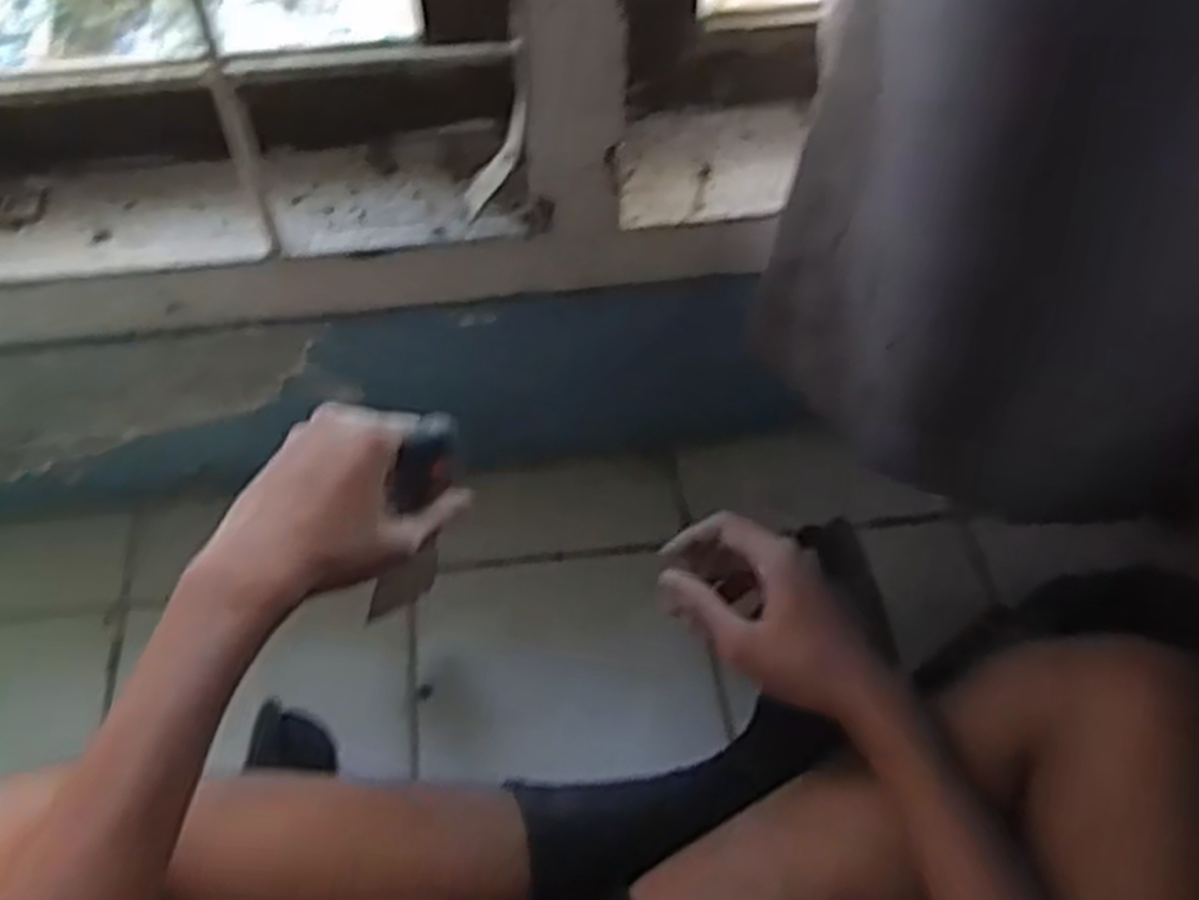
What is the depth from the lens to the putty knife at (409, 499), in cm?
58.5
